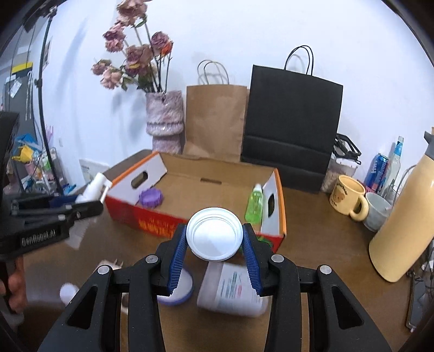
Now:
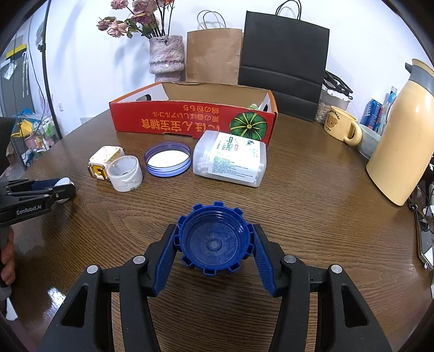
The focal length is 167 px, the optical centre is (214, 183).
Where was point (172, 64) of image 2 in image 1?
[170, 127]
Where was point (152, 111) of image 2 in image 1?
[149, 217]
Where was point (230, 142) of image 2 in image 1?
[234, 282]
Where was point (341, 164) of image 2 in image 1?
[344, 255]
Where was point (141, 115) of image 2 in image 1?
[138, 216]
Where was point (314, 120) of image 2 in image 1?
[319, 190]
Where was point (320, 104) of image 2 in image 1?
[327, 173]
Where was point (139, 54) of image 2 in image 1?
[136, 104]
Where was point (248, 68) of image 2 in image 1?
[253, 138]
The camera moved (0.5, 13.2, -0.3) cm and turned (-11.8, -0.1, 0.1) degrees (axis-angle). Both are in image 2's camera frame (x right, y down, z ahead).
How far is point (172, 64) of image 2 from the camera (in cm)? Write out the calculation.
Match in image 1: (170, 127)
Lens distortion: too large to triangulate
Depth by eye ≈ 45.4 cm
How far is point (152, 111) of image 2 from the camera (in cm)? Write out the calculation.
Match in image 1: (149, 217)
Lens distortion: too large to triangulate
Depth by eye ≈ 26.2 cm
